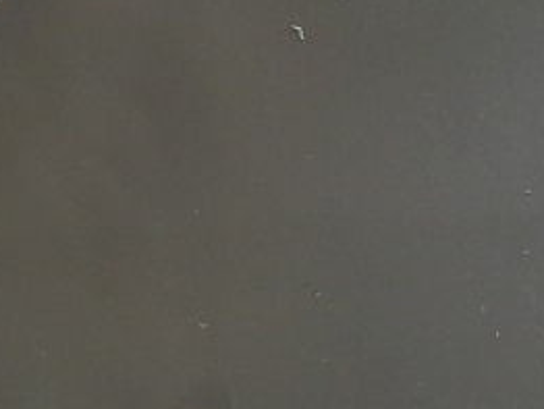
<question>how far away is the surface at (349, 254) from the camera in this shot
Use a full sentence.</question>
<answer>Looking through the camera, the surface at (349, 254) is about 17.0 inches away.</answer>
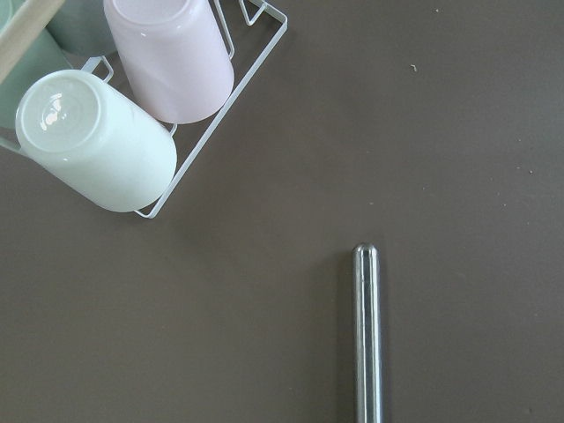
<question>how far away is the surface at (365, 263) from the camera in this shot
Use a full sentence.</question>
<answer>Looking through the camera, the surface at (365, 263) is about 14.4 inches away.</answer>
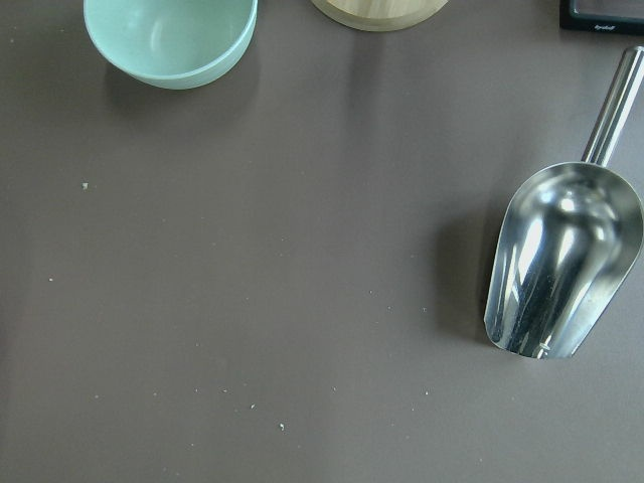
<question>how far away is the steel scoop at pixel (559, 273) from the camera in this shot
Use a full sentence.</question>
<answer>Looking through the camera, the steel scoop at pixel (559, 273) is about 13.3 inches away.</answer>
